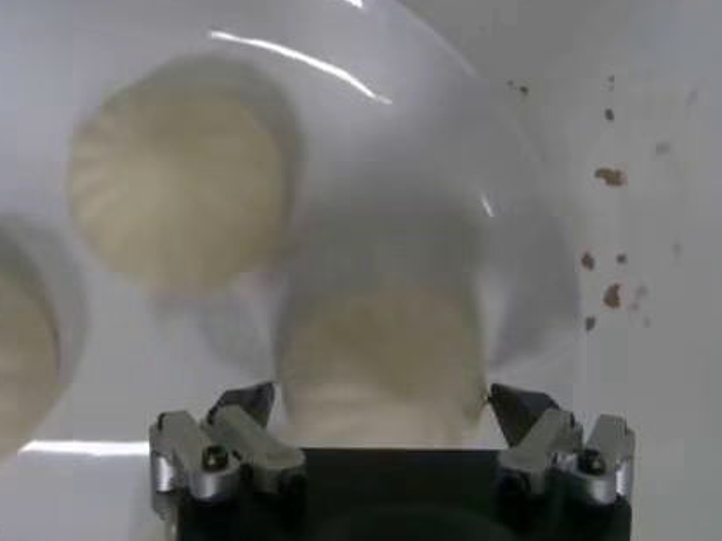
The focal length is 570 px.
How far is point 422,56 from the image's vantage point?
230 mm

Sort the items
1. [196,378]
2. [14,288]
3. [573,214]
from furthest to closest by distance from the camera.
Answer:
[573,214]
[196,378]
[14,288]

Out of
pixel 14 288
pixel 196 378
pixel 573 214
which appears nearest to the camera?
pixel 14 288

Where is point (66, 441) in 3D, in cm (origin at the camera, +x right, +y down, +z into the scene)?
(-11.6, 6.7, 22.3)

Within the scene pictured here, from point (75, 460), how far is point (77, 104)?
5.52 inches

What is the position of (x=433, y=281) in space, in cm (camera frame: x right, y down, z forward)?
(3.1, 0.5, 24.8)

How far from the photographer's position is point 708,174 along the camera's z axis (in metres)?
0.277

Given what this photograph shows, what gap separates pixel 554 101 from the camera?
26.5cm

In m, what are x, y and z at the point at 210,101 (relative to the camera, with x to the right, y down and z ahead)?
(-0.059, -0.066, 0.221)

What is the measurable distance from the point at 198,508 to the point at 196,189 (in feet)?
0.384

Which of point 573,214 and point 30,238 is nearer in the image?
point 30,238

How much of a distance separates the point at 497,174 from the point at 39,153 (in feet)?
0.612

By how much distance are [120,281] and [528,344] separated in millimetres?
176

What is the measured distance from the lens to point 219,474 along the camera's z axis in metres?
0.140

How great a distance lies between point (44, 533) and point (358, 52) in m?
0.228

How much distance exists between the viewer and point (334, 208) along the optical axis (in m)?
0.242

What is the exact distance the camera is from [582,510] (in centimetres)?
14.1

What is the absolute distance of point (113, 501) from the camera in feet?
0.739

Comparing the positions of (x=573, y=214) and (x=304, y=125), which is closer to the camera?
(x=304, y=125)

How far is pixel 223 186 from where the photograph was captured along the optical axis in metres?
0.213

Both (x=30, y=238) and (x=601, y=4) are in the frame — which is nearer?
(x=30, y=238)

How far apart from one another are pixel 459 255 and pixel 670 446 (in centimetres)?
14.0

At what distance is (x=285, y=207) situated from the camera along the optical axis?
0.238m
